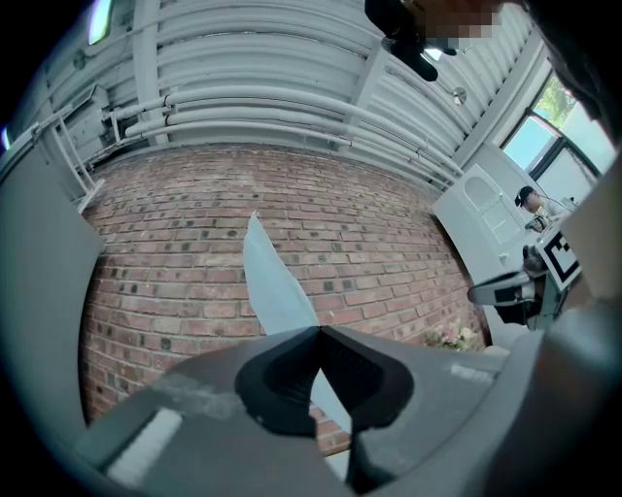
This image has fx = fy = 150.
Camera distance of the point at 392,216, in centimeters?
88.6 cm.
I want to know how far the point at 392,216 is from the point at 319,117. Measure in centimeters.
92.8 cm.
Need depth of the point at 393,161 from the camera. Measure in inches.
49.5 in.
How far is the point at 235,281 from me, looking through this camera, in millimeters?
451 mm.
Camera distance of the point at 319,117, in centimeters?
89.1 cm.
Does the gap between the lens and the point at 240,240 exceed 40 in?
No.
